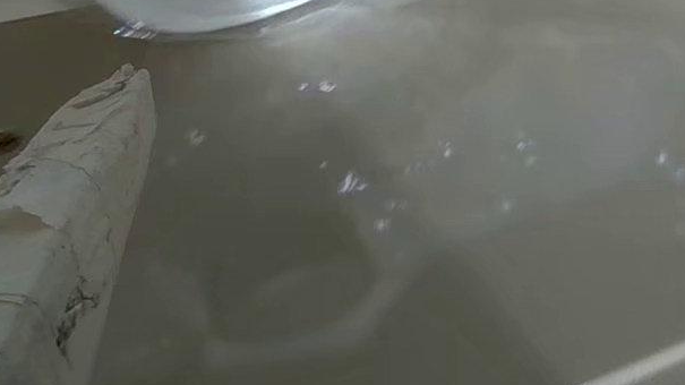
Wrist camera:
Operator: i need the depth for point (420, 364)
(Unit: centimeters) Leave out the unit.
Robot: 17
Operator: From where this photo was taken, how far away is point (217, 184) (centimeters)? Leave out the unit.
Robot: 19
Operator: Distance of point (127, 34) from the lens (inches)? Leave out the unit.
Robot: 8
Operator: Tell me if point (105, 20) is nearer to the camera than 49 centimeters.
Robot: yep
